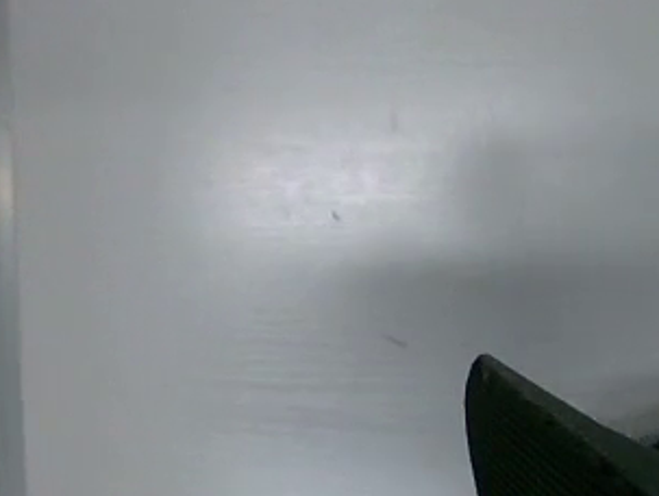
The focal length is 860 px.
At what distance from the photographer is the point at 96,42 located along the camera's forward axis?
0.380 metres

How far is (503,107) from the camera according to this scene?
352 mm

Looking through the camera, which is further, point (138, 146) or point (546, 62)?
point (138, 146)

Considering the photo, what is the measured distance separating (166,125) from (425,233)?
0.123 m

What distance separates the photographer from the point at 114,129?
0.381 meters

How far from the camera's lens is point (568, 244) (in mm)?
350

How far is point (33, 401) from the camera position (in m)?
0.394

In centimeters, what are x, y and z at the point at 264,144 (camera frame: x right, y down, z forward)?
(-2.9, -4.4, 36.9)

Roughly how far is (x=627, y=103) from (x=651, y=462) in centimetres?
27.0

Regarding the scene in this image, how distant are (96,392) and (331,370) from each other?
112 millimetres

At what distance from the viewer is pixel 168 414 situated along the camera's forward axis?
38.3cm

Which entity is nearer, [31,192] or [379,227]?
[379,227]

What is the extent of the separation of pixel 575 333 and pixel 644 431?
0.152 feet

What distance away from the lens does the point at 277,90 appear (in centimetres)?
36.7

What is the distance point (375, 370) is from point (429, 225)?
66 mm

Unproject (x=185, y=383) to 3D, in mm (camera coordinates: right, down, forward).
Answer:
(-65, 61, 381)

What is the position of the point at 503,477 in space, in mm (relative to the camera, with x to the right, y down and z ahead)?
(25, 33, 125)

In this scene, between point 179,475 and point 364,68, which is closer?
point 364,68

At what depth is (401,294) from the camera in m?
0.362

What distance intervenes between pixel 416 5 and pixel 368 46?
0.082ft

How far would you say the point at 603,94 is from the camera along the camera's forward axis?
1.131ft
